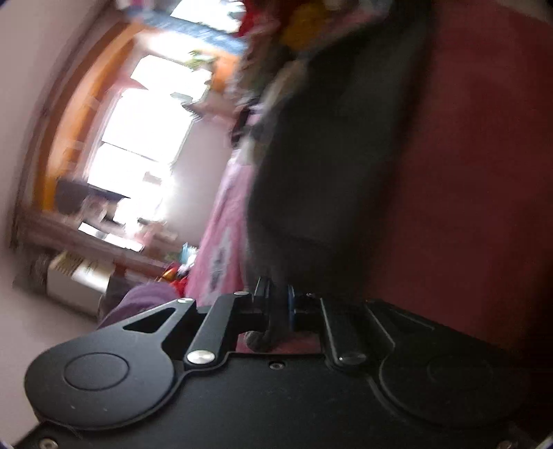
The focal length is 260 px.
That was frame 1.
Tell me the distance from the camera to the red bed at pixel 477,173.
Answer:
0.11 m.
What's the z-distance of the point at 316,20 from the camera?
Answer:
0.43 m.
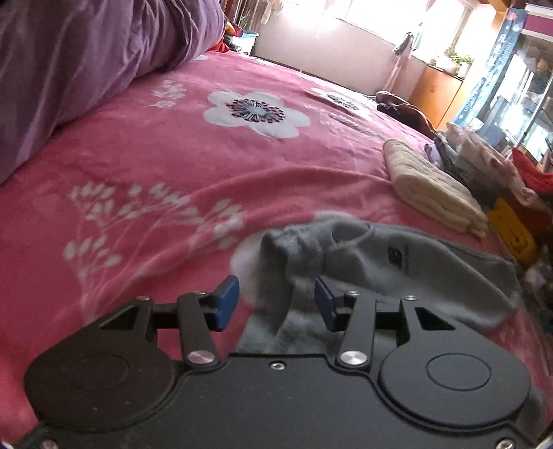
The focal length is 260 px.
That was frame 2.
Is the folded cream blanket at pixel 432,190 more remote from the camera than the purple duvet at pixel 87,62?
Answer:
Yes.
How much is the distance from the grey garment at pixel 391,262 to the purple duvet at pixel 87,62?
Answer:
0.46 m.
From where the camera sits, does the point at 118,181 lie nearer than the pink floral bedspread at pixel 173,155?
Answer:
Yes.
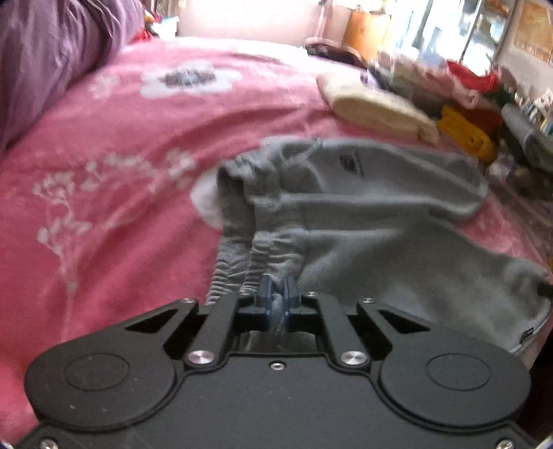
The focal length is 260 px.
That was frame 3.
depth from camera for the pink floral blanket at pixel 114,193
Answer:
0.21 m.
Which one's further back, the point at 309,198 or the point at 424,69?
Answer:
The point at 424,69.
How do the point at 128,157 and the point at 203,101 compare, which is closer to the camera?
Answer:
The point at 128,157.
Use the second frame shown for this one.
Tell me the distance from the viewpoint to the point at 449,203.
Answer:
0.38 m.
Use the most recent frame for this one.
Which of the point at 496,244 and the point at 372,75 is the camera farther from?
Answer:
The point at 372,75.
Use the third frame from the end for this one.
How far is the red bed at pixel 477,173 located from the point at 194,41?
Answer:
2.54 m.
